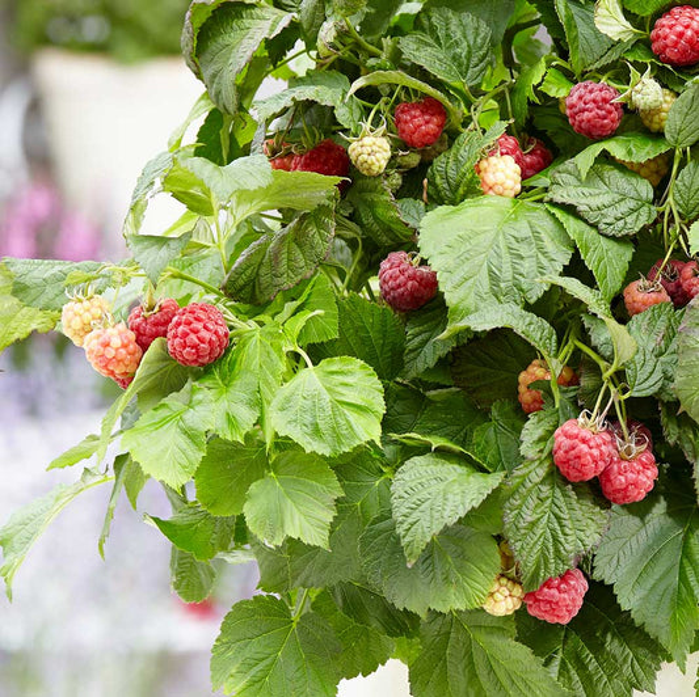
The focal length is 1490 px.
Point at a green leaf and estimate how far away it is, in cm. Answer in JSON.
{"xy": [492, 252], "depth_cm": 53.8}
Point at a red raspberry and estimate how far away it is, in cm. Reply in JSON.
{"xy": [581, 451], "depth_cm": 50.8}
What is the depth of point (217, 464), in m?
0.55
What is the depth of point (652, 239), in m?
0.57
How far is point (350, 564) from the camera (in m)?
0.56
